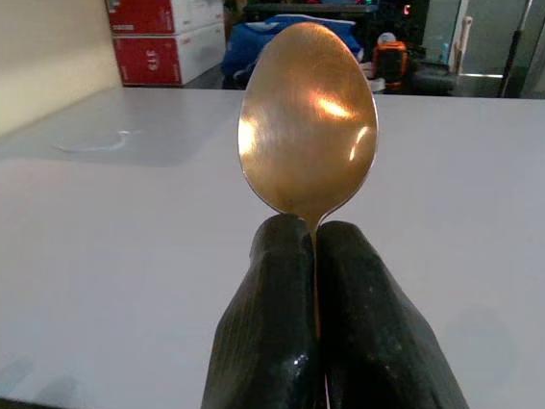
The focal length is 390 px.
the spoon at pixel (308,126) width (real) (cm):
5
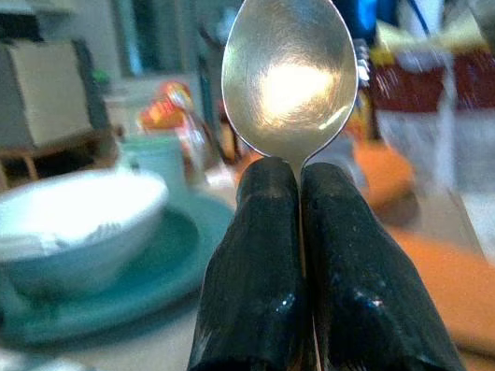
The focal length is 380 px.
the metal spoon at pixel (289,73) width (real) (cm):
5
